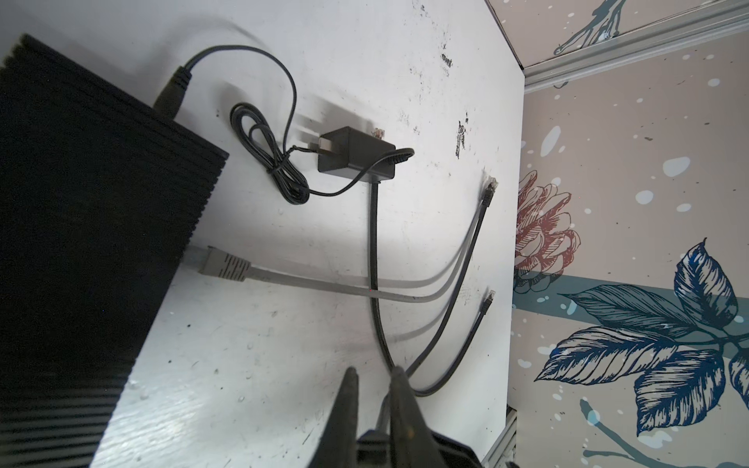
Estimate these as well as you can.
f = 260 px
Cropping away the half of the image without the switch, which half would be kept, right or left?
left
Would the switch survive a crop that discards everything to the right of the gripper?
yes
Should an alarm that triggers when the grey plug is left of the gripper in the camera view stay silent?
no
